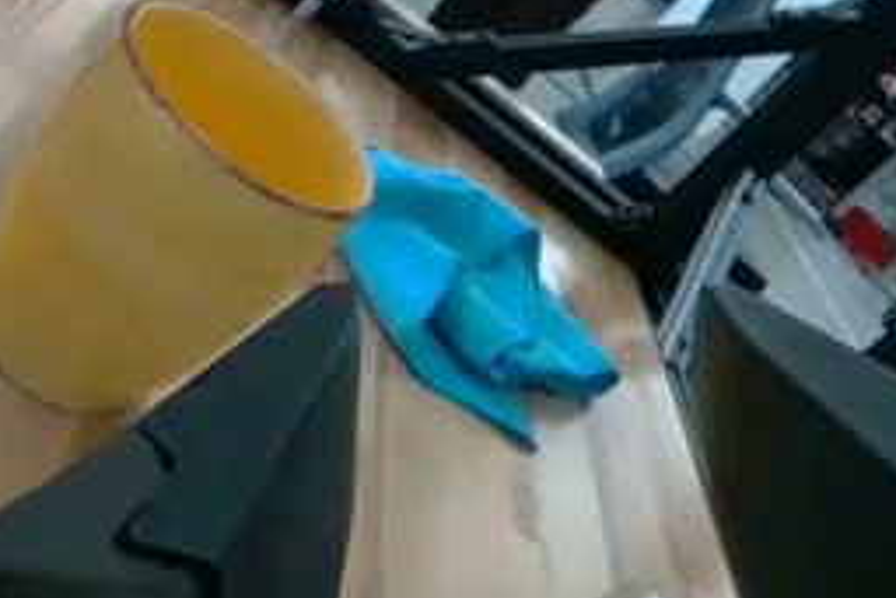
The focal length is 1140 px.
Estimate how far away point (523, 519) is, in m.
0.467
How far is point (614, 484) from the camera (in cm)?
55.3
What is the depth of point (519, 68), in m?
0.784
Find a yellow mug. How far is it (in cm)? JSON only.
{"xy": [190, 190], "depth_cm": 29.5}
